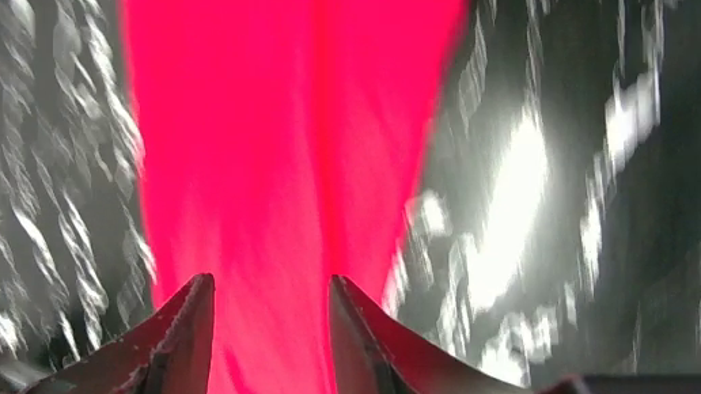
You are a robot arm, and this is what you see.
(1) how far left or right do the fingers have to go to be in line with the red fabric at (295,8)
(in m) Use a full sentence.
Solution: Taken left-right from the claw, the red fabric at (295,8) is located 0.012 meters right.
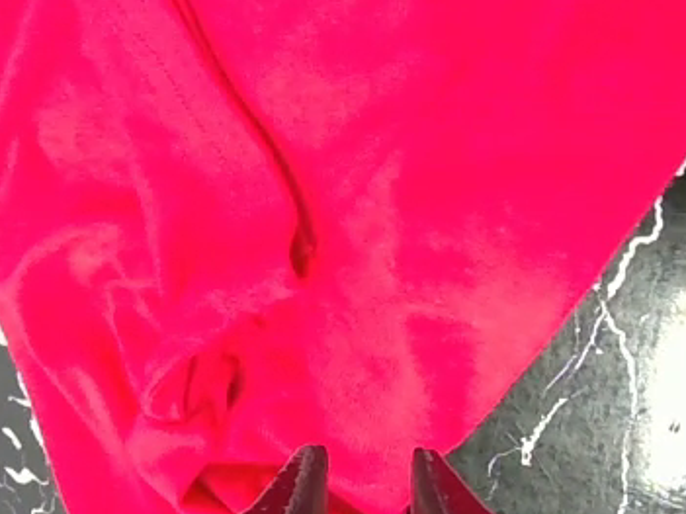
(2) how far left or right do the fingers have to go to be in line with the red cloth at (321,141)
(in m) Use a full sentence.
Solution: Taken left-right from the claw, the red cloth at (321,141) is located 0.012 meters left.
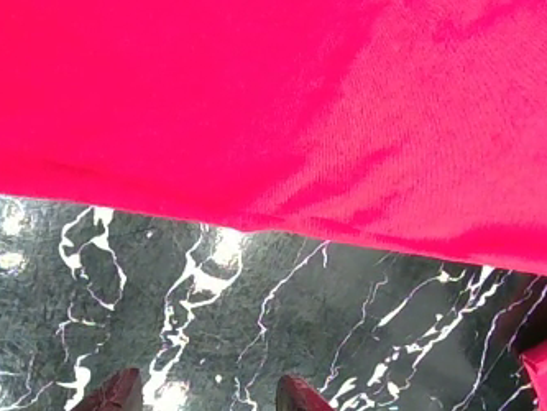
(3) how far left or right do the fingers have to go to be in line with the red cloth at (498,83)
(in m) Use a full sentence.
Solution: Taken left-right from the claw, the red cloth at (498,83) is located 0.112 meters right.
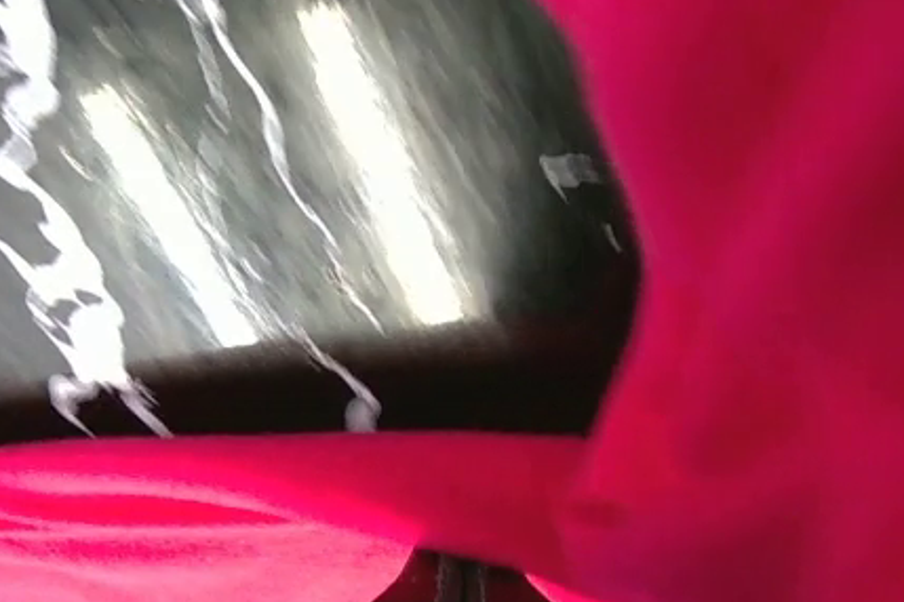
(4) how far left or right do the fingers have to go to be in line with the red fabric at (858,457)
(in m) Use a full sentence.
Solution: Taken left-right from the claw, the red fabric at (858,457) is located 0.055 meters right.
